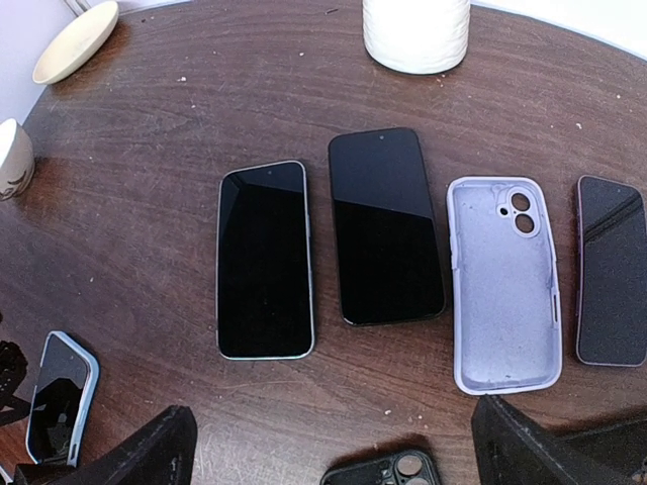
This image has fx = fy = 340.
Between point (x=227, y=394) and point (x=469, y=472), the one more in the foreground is point (x=469, y=472).
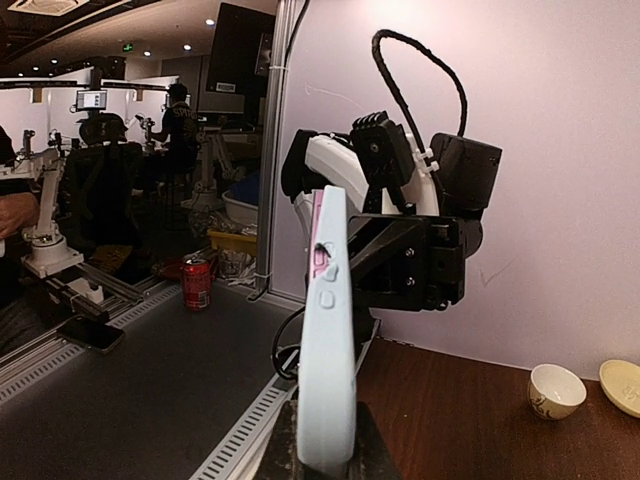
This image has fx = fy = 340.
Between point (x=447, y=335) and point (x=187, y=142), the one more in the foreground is point (x=447, y=335).
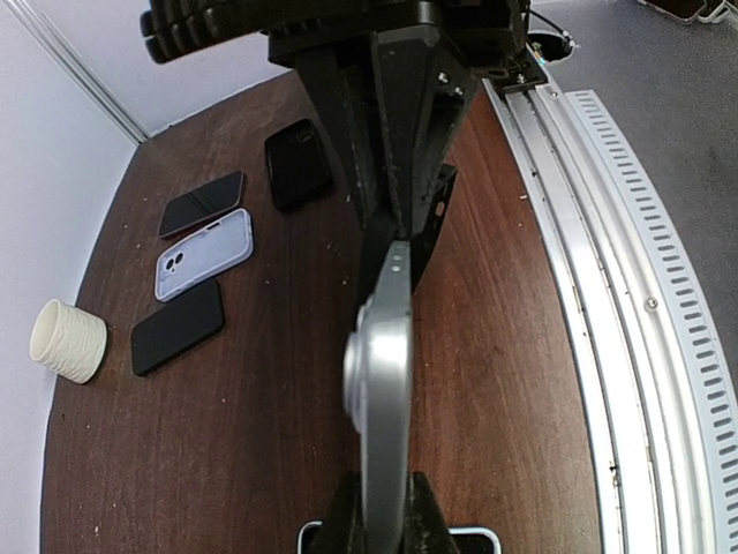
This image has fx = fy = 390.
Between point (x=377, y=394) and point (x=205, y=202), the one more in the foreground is point (x=377, y=394).
